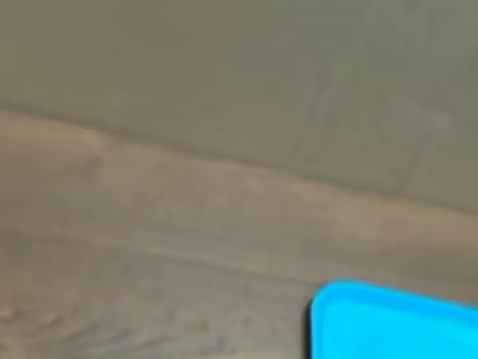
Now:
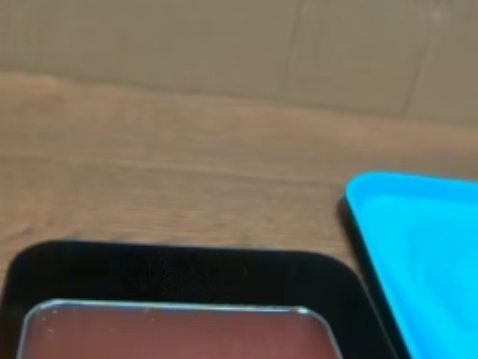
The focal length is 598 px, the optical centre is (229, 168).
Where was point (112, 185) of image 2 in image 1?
[127, 274]
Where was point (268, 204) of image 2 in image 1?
[248, 302]
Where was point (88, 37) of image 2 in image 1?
[129, 104]
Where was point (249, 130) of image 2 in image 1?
[253, 211]
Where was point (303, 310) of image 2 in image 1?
out of view
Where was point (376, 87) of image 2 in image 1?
[376, 171]
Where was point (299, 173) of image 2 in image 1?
[283, 267]
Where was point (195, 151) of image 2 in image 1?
[200, 235]
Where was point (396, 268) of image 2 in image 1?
out of view
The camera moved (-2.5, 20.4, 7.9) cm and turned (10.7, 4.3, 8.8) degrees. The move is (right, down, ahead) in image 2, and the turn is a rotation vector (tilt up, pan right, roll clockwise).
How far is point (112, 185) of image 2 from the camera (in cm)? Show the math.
Same point in image 1: (127, 274)
Lens distortion: small
Without the rotation = (127, 274) rotated by (-10.7, -4.3, -8.8) degrees = (101, 416)
Shift in y = 416 - 185 = 231 px
Pixels from centre = 416 - 168 = 248 px
Depth = (focal length * move down - pixels from centre * move ahead) / shift = (598 * 20.4 - 248 * 7.9) / 231 = (12199.2 - 1959.2) / 231 = 10240 / 231 = 44.3 cm
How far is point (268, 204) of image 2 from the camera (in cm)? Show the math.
Same point in image 1: (248, 302)
Lens distortion: small
Without the rotation = (248, 302) rotated by (-10.7, -4.3, -8.8) degrees = (233, 424)
Shift in y = 424 - 204 = 220 px
Pixels from centre = 424 - 168 = 256 px
Depth = (focal length * move down - pixels from centre * move ahead) / shift = (598 * 20.4 - 256 * 7.9) / 220 = (12199.2 - 2022.4) / 220 = 10176.8 / 220 = 46.3 cm
